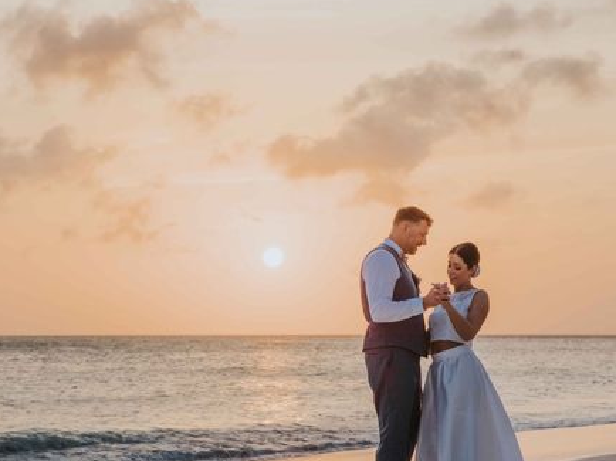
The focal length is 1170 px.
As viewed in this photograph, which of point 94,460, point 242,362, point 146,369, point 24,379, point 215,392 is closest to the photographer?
point 94,460

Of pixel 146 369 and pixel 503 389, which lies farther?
pixel 146 369

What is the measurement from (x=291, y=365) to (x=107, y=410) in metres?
35.4

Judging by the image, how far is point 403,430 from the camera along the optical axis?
7925 millimetres

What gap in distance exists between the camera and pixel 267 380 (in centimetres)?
4506

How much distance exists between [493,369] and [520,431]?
3686cm

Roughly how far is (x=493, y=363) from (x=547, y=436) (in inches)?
1864

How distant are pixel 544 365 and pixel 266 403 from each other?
3468cm

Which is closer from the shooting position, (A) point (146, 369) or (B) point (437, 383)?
(B) point (437, 383)

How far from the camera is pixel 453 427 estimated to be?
794cm

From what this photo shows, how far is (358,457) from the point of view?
54.5 feet

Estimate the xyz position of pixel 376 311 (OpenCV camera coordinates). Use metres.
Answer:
(0.45, 0.53, 7.72)

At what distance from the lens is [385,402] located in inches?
311

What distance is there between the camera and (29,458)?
56.3 ft

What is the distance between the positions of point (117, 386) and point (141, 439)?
20.4 m

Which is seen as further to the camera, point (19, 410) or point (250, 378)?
point (250, 378)

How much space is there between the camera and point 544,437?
19.4m

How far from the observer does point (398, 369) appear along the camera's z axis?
25.9 feet

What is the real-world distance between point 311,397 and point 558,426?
12971mm

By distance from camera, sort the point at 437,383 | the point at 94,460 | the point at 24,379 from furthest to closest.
the point at 24,379 → the point at 94,460 → the point at 437,383

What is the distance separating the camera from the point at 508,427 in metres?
8.08

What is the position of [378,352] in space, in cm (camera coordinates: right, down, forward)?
(47, 83, 791)

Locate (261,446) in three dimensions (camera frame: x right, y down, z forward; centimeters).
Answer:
(-75, 351, 1900)
